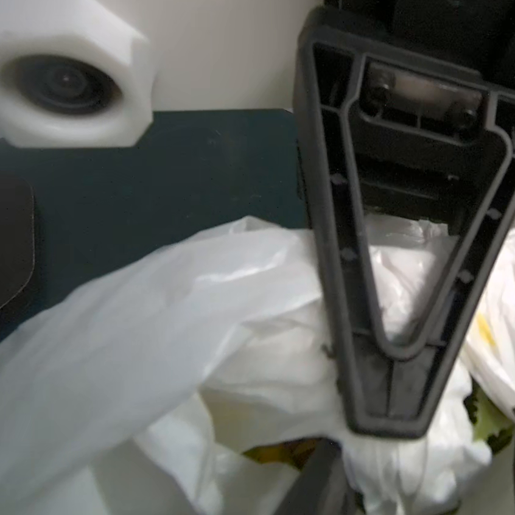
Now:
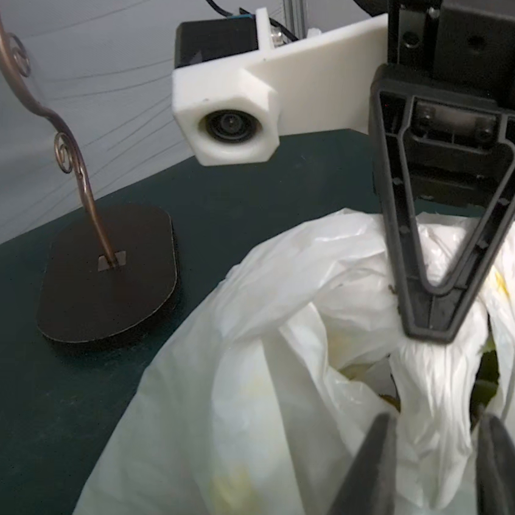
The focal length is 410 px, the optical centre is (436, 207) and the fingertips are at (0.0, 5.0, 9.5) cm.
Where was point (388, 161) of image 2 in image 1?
[325, 148]
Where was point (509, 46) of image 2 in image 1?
out of view
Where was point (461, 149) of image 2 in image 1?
[431, 137]
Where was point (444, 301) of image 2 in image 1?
[410, 368]
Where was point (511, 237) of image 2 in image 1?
[499, 262]
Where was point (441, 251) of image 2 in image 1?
[402, 287]
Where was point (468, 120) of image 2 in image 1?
[442, 96]
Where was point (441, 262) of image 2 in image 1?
[404, 304]
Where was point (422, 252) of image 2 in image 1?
[376, 289]
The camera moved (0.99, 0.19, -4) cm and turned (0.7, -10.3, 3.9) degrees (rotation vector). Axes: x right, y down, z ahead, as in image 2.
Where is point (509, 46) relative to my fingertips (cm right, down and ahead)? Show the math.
Same point in image 1: out of view, so can't triangulate
Depth by eye ≈ 13.6 cm
Right of the camera ≈ 2.4 cm
Down from the camera ≈ -5.0 cm
From the fingertips = (right, down, depth) - fingertips = (2.4, -5.0, 13.6) - (0.0, 5.0, 9.5) = (2.4, -10.0, 4.1) cm
If I closed now, would that point be between the fingertips? no
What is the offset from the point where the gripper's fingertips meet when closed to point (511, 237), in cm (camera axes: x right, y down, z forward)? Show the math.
Same point in image 1: (499, 262)
Lens distortion: small
Corrected for the turn = (499, 262) rotated by (-0.7, 10.3, -3.9) degrees = (582, 263)
Shift in x = 582 - 511 = 71 px
Pixels from centre = 582 - 436 = 146 px
Depth = (focal length · move right - pixels from centre · move ahead) / shift = (410 · 0.99 - 146 · (-4)) / 71 = (405.9 - (-584)) / 71 = 989.9 / 71 = 13.9 cm
Right of the camera = (x - centre x) · depth / focal length = (511 - 436) · 13.9 / 410 = 2.5 cm
Down from the camera = (y - centre y) · depth / focal length = (237 - 207) · 13.9 / 410 = 1.0 cm
From the fingertips = (right, down, depth) - fingertips = (2.5, 1.0, 13.9) - (0.0, 5.0, 9.5) = (2.5, -4.0, 4.4) cm
If I closed now, would that point be between the fingertips? no
